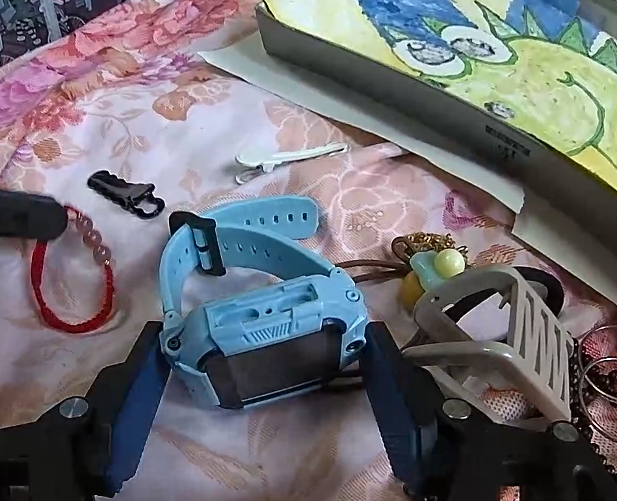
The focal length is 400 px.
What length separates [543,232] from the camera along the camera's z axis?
158mm

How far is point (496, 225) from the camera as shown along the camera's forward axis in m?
0.167

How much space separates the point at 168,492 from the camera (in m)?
0.098

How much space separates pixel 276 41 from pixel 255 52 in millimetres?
27

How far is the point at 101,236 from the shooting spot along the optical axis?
157mm

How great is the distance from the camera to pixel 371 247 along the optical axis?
15.9cm

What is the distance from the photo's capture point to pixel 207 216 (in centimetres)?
13.8

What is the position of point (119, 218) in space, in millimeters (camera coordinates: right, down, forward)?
(-84, -14, 163)

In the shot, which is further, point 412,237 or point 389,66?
point 389,66

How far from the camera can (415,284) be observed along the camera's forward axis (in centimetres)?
13.9

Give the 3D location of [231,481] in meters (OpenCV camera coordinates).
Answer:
(-0.021, 0.069, 0.103)

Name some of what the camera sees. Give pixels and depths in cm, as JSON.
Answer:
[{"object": "box", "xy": [506, 138], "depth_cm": 15.6}]

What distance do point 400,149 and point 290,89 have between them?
7.7 centimetres

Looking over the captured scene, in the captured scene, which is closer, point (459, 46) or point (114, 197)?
point (114, 197)

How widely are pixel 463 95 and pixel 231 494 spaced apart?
0.220 meters

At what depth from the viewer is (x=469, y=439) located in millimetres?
69

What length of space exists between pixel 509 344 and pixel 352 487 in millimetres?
59
